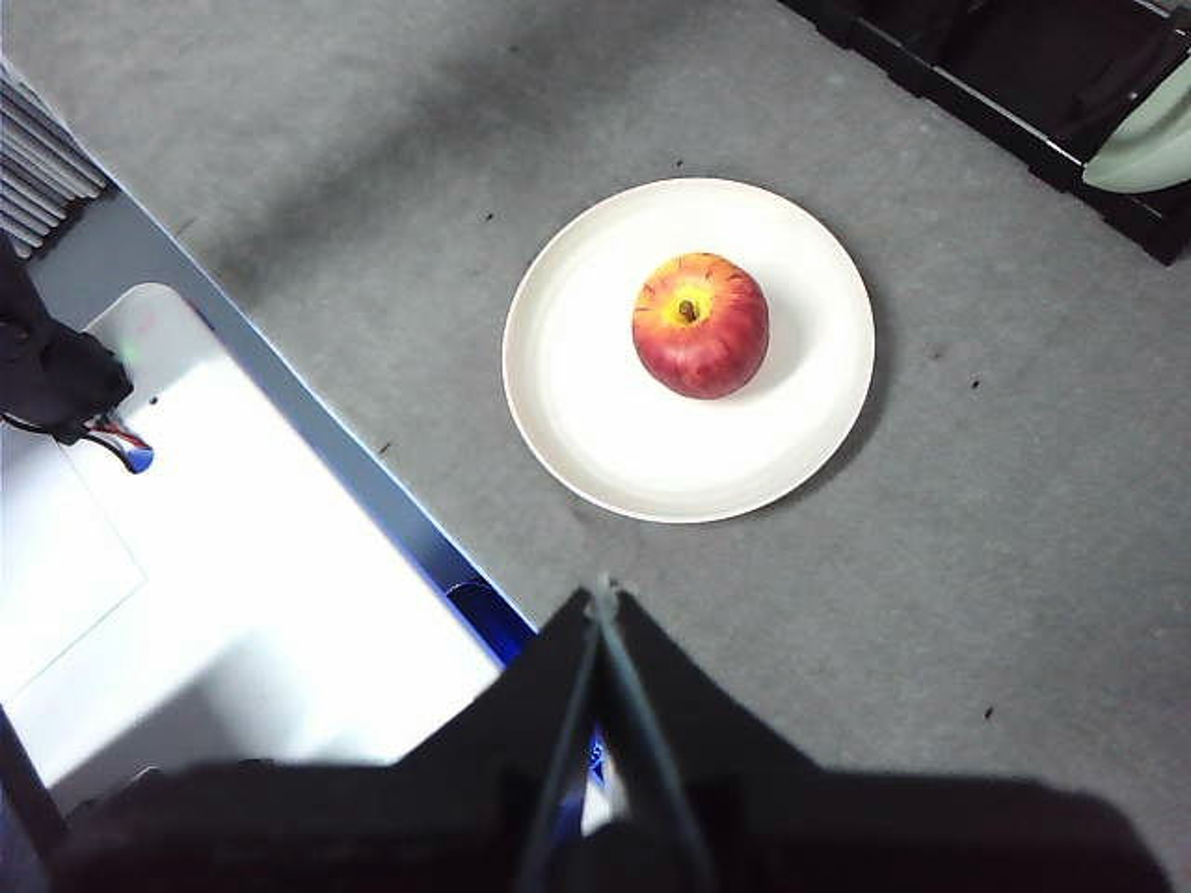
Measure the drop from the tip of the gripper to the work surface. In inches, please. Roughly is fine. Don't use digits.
twelve inches
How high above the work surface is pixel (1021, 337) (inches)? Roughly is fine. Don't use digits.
zero inches
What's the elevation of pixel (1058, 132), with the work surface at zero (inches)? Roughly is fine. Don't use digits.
one inch
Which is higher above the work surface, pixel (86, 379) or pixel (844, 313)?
pixel (86, 379)
